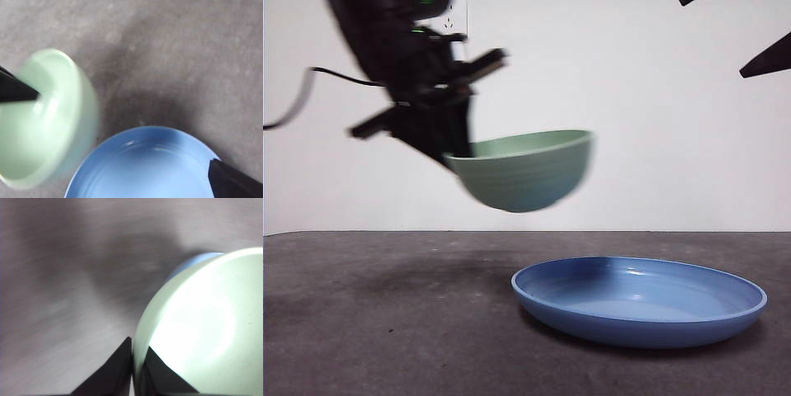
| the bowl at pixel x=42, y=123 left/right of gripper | left |
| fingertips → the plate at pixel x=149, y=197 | 23.1 cm |
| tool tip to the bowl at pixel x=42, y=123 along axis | 23.0 cm |
